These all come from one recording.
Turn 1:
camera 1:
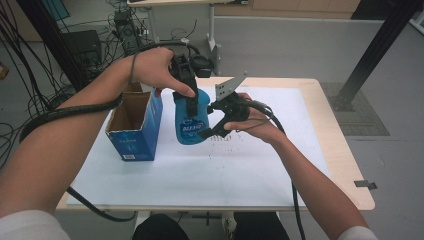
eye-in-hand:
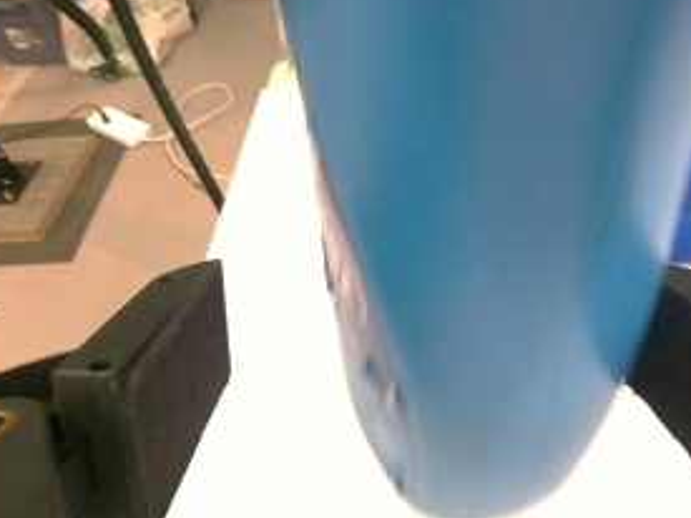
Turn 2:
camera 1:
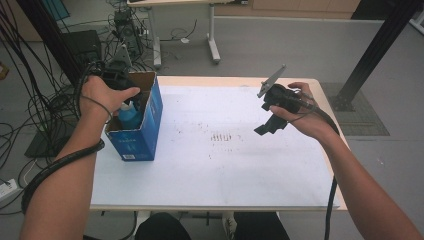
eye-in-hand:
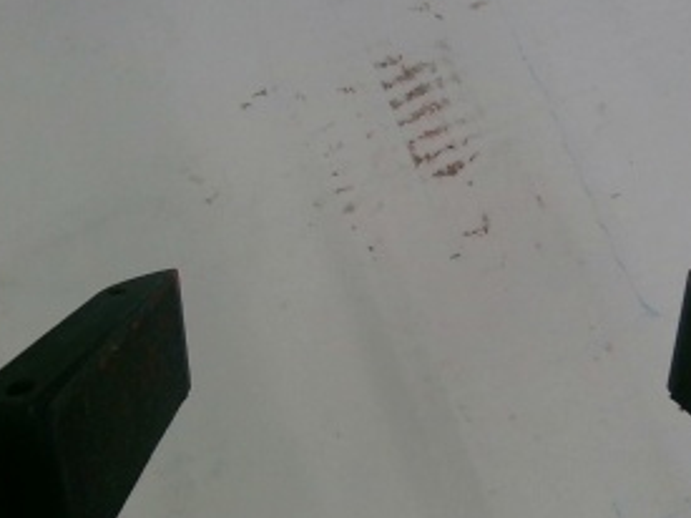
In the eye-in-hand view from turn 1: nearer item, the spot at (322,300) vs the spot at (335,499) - the spot at (335,499)
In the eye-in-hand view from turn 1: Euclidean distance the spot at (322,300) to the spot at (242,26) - 7 ft
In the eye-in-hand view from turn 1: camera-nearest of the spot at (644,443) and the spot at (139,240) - the spot at (644,443)
